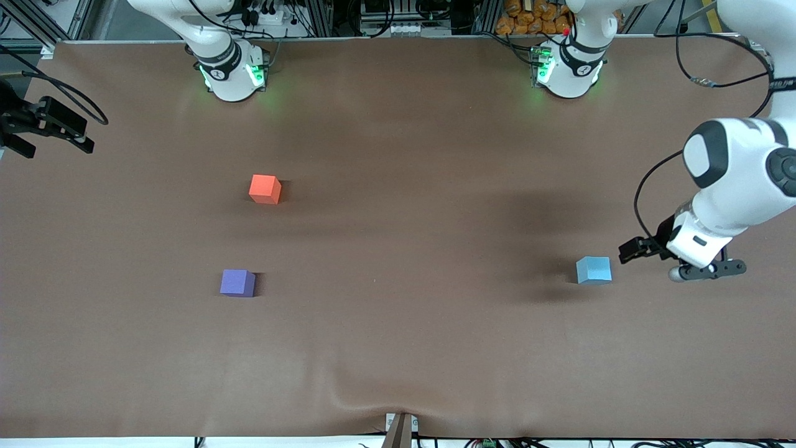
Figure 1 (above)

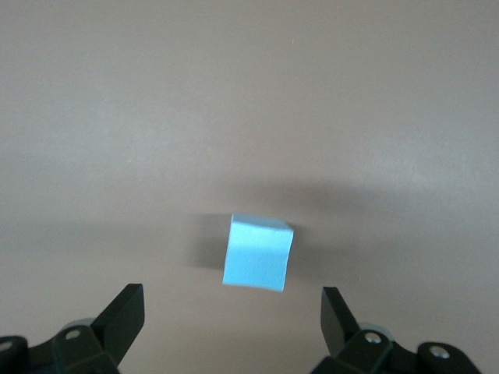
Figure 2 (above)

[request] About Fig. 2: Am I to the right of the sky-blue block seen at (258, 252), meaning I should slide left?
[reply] No.
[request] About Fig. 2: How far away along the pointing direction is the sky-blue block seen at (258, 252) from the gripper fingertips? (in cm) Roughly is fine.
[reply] 12
